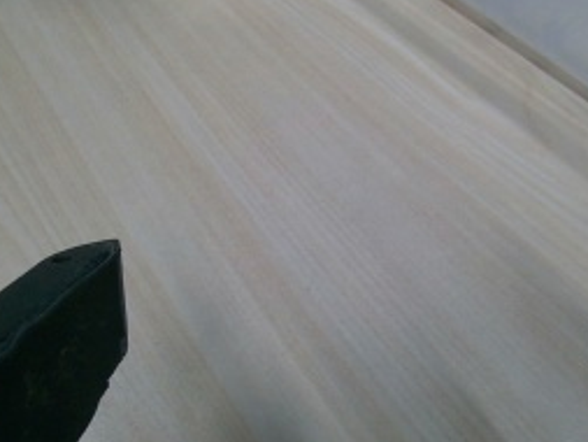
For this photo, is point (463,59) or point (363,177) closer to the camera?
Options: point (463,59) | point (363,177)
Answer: point (363,177)
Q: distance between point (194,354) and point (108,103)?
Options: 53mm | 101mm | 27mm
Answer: 101mm
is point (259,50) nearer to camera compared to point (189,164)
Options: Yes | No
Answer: No
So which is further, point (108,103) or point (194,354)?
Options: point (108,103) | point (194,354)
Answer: point (108,103)
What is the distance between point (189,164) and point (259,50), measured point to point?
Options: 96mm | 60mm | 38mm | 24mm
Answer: 60mm
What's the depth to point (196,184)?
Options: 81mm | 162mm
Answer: 162mm
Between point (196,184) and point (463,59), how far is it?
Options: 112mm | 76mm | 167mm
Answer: 112mm
